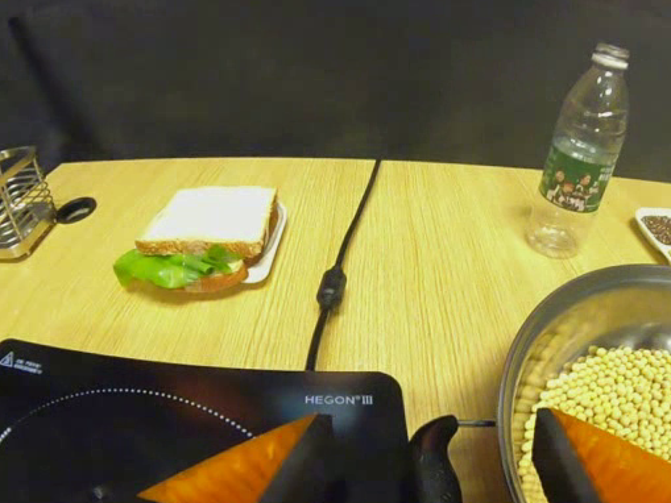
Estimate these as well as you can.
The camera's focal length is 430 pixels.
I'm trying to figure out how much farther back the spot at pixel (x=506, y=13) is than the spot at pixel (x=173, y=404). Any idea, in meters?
0.259 m.
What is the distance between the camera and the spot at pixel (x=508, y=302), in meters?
0.318 m.
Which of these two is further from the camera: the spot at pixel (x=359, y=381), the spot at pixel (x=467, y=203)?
The spot at pixel (x=467, y=203).
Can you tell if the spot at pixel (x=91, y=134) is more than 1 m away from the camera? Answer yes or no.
No.
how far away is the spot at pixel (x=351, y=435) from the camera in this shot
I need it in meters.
0.180 m.
